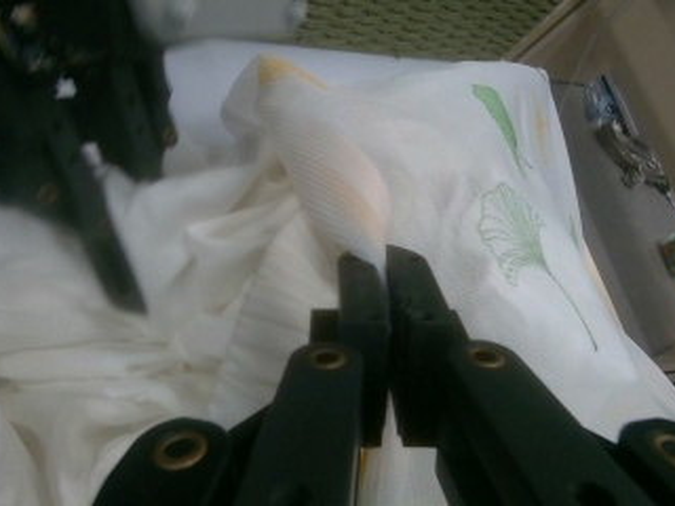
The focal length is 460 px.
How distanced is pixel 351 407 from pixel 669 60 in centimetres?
161.1

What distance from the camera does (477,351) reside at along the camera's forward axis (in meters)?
0.072

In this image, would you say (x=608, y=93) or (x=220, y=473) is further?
(x=608, y=93)

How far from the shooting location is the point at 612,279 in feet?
5.182

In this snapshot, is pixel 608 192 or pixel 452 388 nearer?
pixel 452 388

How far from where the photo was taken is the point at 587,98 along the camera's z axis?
6.037 feet

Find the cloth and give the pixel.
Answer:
(332, 159)

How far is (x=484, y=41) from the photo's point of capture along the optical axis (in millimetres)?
416

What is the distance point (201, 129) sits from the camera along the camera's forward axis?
0.933 ft

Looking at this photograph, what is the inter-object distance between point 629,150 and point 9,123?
203.3 centimetres

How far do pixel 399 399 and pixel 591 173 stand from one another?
1.937 m

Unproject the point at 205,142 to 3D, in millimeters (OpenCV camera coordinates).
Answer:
(-81, -68, 282)

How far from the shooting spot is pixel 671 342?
1594mm

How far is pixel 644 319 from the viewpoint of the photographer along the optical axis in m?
1.578

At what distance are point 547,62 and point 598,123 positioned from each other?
384 millimetres

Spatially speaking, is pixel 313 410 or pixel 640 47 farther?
pixel 640 47

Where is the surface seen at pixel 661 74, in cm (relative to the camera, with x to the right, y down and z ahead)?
(91.2, -50.2, 128.7)

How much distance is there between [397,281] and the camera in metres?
0.093
